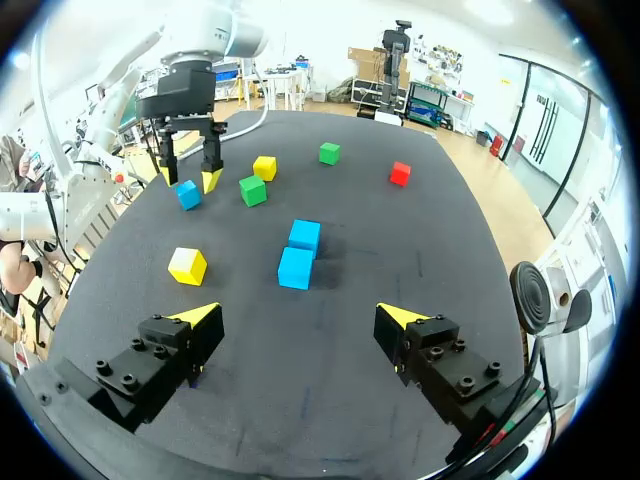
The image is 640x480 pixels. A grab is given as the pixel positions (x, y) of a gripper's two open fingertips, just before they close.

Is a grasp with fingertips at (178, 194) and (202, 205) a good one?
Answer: Yes

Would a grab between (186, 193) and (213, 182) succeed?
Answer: No

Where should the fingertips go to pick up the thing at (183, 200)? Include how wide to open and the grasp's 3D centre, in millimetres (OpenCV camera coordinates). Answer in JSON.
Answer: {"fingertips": [[175, 207], [204, 191]], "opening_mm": 55, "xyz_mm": [-183, -52, 295]}

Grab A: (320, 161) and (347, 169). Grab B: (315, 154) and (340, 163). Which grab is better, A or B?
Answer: B

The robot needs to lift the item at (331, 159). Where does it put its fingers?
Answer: [[317, 153], [342, 161]]

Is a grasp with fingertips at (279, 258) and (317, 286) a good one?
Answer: Yes

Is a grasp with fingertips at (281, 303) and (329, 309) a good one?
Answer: No

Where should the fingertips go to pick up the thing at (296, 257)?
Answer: [[272, 269], [321, 276]]

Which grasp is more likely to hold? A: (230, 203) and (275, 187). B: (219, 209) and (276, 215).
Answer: A

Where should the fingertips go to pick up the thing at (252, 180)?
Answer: [[237, 201], [269, 188]]

